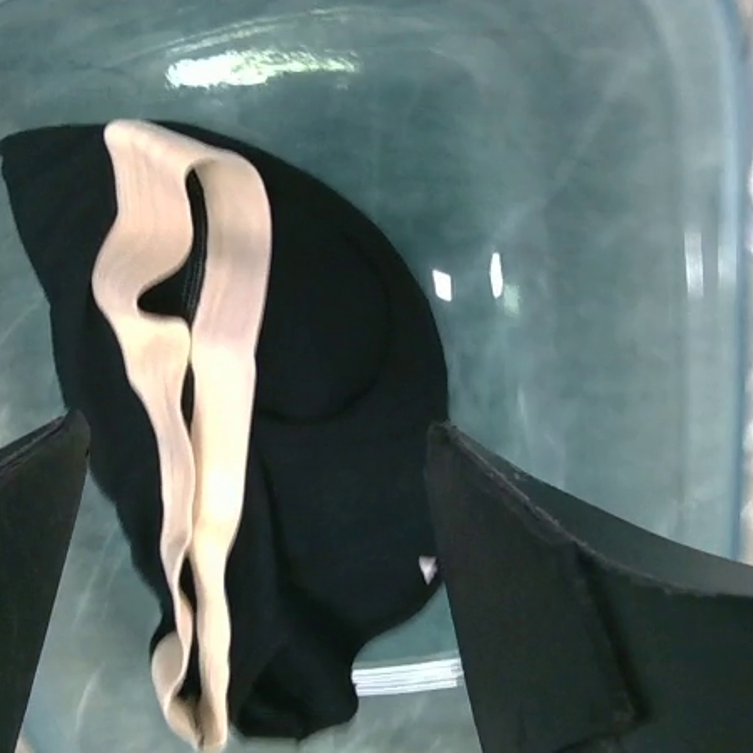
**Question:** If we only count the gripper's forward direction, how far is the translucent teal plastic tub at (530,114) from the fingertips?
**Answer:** 139 mm in the pointing direction.

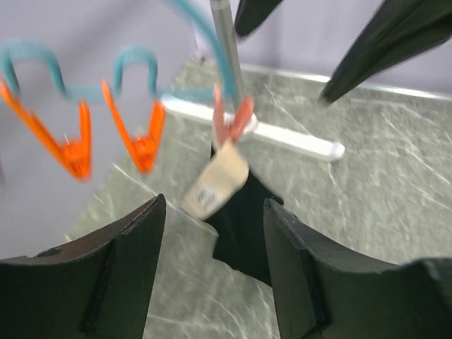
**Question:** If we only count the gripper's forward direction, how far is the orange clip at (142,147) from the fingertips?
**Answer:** 56 mm in the pointing direction.

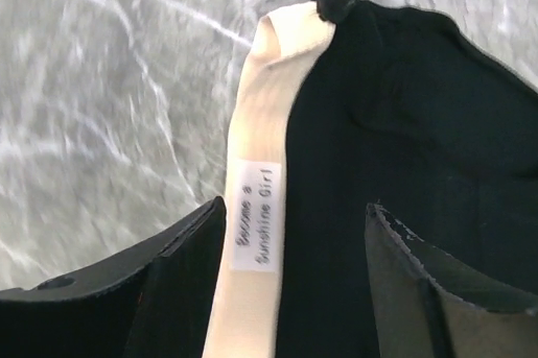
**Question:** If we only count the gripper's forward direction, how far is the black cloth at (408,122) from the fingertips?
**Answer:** 108 mm in the pointing direction.

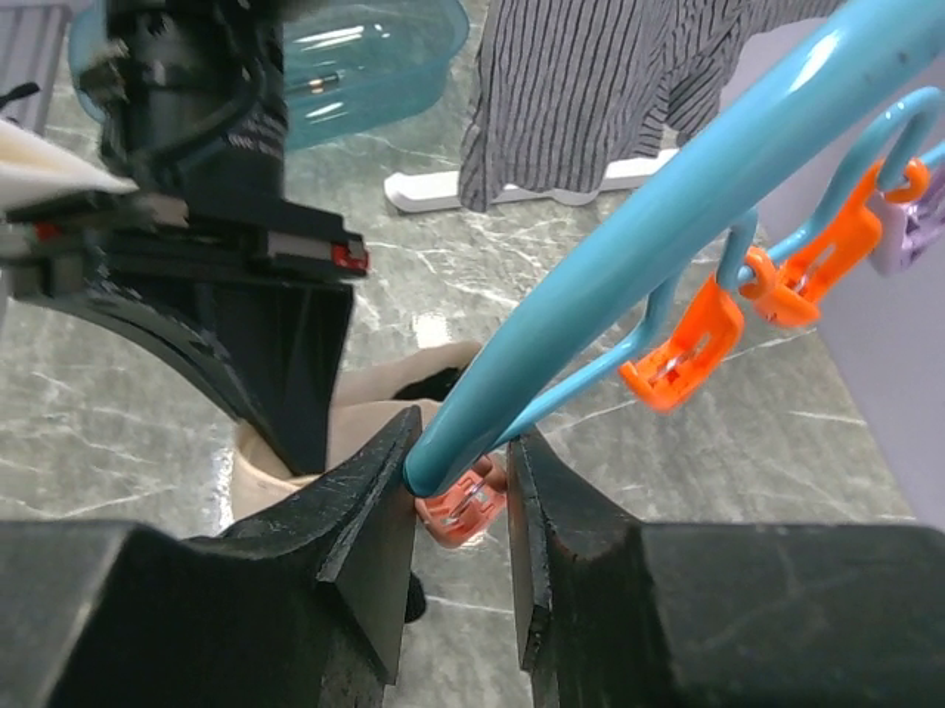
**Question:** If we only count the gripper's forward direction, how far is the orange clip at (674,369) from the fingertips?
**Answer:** 21 mm in the pointing direction.

